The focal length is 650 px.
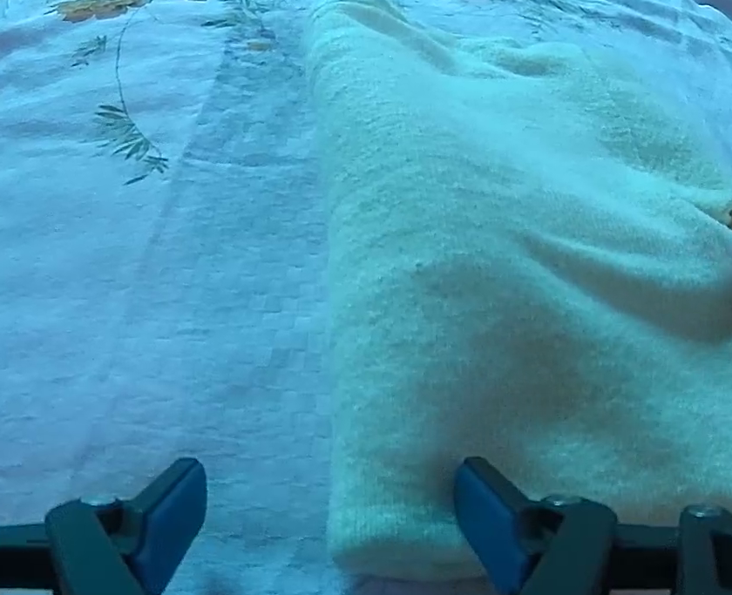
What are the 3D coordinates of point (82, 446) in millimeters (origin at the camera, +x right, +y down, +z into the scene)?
(-77, 40, 162)

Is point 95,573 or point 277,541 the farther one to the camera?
point 277,541

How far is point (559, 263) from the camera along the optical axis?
0.193m

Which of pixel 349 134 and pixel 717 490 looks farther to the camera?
pixel 349 134

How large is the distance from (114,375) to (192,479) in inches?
2.49

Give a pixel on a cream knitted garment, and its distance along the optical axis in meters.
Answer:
(535, 286), 0.182 meters

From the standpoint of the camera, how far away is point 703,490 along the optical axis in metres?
0.156

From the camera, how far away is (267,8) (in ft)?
1.216

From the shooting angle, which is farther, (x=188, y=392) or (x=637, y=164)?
(x=637, y=164)

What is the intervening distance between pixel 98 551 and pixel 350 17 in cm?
28.0

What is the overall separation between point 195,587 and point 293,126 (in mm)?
202

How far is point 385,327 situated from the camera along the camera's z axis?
170 millimetres

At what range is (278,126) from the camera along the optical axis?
28.1 cm

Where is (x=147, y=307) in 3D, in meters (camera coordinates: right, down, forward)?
(-0.070, 0.003, 0.200)

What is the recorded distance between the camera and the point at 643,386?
0.573 ft

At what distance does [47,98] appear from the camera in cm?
27.4

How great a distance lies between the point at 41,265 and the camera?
20.7cm

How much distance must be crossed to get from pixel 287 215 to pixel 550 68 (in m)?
0.176
